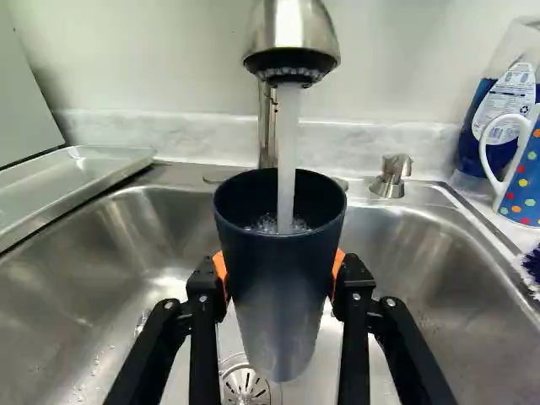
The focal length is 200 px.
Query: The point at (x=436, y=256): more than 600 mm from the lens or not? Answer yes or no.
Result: no
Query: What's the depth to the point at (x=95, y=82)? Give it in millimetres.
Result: 415
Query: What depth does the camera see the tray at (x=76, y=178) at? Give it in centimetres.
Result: 36.9
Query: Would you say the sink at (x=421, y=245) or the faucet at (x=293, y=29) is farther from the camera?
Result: sink
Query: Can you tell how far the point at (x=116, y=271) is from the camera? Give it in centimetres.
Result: 34.9
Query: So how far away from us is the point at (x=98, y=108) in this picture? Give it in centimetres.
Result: 44.4
